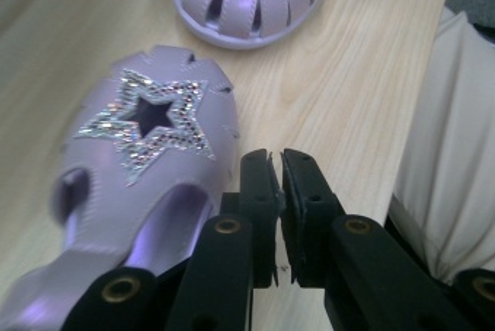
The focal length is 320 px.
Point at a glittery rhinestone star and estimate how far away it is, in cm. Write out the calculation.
Pixel: (144, 133)
Edge pixels: (77, 133), (196, 119)
Size in pixels = √((196 − 77)² + (133 − 119)²) = 120 px
Real size ≈ 4.0 cm
Depth = focal length × real size ÷ size in pixels = 320 × 4.0 ÷ 120 = 10.7 cm
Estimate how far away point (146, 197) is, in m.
0.10
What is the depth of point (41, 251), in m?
0.14
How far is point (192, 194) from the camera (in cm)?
10.9
